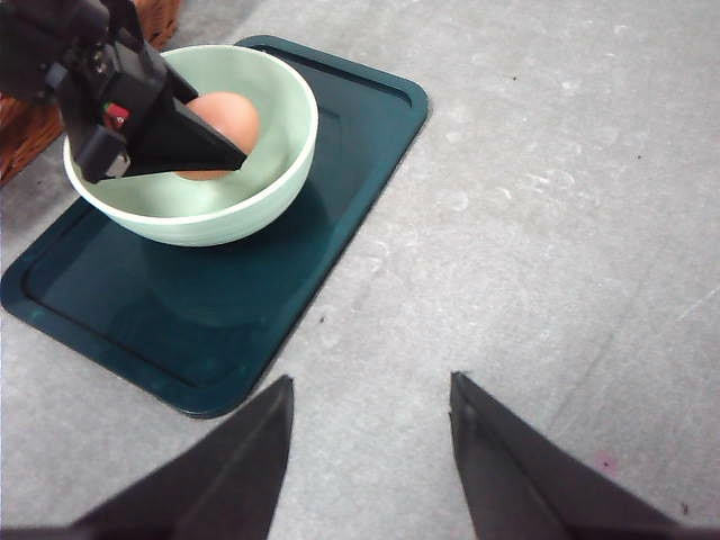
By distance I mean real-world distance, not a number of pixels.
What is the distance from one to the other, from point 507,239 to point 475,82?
141mm

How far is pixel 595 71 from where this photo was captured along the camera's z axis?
0.386m

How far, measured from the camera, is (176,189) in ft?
1.023

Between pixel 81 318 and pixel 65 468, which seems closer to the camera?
pixel 65 468

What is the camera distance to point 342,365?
269 mm

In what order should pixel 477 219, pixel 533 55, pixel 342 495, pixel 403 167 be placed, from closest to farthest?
1. pixel 342 495
2. pixel 477 219
3. pixel 403 167
4. pixel 533 55

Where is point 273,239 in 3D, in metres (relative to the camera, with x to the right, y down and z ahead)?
(-0.058, -0.018, 0.306)

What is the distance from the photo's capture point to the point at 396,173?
1.104 ft

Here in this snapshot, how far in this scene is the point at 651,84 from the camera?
37.8cm

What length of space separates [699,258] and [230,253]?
0.276 metres

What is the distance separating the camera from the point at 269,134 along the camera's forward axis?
0.313 meters

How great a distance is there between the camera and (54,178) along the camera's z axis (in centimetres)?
33.6

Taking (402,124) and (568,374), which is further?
(402,124)

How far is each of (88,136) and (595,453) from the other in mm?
267

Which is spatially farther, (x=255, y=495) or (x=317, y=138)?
(x=317, y=138)

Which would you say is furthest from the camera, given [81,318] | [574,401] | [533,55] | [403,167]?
[533,55]

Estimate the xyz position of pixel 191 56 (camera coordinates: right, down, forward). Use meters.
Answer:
(-0.104, -0.124, 0.300)

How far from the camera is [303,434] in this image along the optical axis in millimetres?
251

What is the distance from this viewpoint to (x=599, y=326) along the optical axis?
0.914 feet

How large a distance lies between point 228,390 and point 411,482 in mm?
99

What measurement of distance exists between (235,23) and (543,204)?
291mm

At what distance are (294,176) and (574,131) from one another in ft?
0.687

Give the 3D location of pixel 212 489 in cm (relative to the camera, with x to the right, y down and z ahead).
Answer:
(-2.3, 3.3, 7.6)
